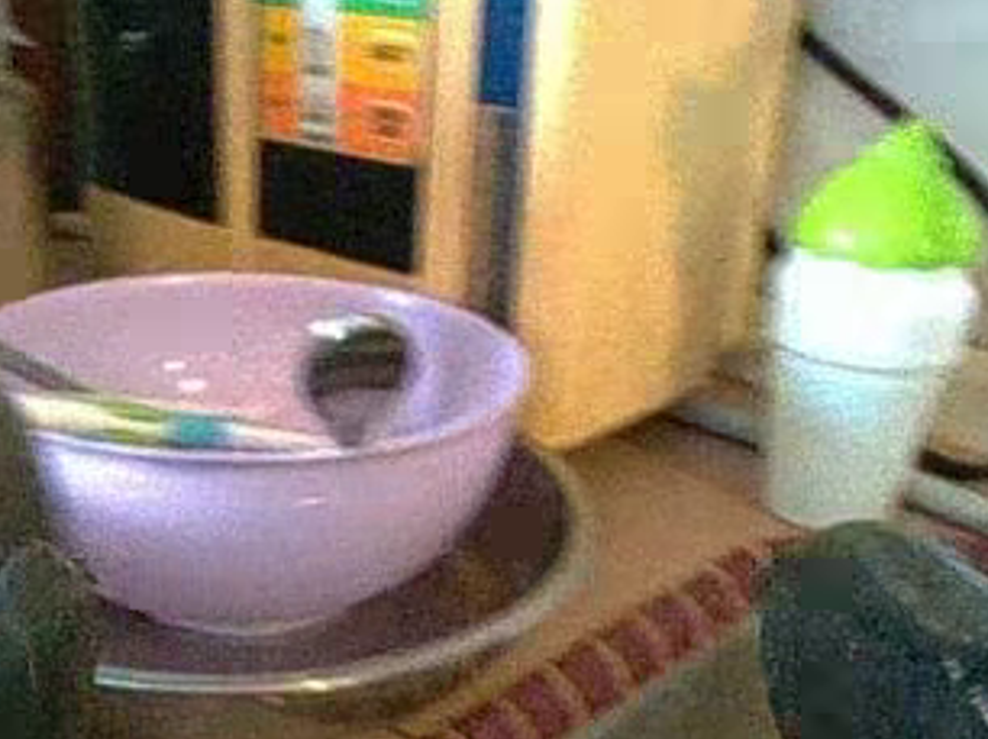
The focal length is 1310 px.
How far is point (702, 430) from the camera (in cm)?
45.5
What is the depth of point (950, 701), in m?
0.07
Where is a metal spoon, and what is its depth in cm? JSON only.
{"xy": [360, 359], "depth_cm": 37.4}
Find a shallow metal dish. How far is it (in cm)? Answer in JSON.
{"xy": [182, 685], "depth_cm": 26.0}
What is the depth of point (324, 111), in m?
0.39
